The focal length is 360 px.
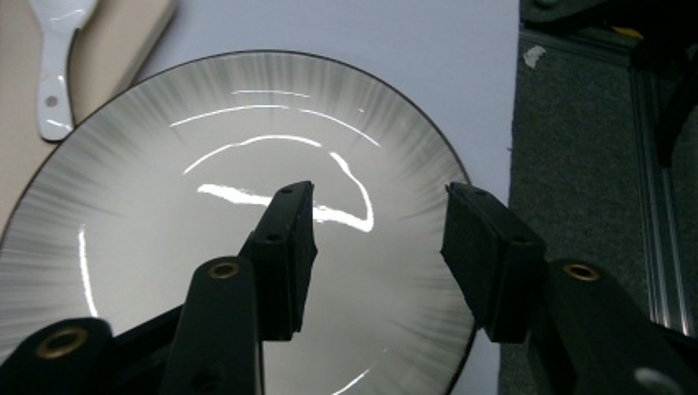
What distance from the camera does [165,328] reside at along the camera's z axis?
6.6 centimetres

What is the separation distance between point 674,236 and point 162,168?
3.655ft

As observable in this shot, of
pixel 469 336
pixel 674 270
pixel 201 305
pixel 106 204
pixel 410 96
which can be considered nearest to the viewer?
pixel 201 305

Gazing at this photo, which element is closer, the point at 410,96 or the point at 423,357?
the point at 423,357

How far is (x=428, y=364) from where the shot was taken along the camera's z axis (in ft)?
0.44

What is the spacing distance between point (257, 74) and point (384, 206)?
0.09m

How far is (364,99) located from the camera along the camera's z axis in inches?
6.74

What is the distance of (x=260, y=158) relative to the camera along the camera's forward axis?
0.18m

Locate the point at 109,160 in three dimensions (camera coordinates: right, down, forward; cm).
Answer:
(-10.9, -1.7, 16.2)

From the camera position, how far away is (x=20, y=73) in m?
0.20

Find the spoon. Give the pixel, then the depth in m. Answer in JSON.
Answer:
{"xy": [56, 58], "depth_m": 0.196}

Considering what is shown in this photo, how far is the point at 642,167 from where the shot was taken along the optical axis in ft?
3.04

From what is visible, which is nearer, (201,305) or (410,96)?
(201,305)

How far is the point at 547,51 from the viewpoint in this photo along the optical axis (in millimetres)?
1067

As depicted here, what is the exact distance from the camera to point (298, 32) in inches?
8.74

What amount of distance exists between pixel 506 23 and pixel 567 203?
79.2 cm

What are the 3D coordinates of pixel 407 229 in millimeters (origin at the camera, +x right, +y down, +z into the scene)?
(27, 15, 166)

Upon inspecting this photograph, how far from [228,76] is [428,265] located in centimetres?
13.2
